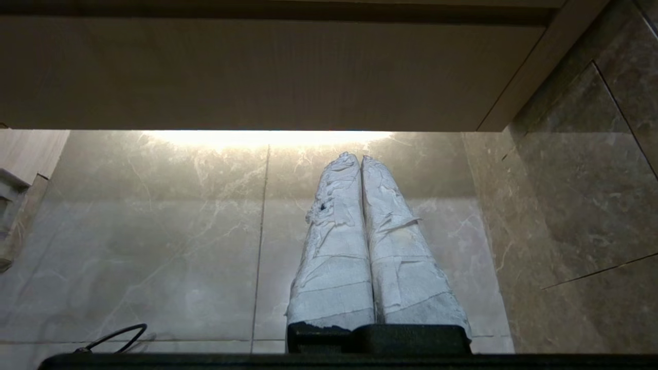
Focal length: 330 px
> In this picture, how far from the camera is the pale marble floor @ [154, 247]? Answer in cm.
73.6
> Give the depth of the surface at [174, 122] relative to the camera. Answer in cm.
63.7
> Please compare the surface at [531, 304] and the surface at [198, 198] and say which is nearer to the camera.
surface at [531, 304]
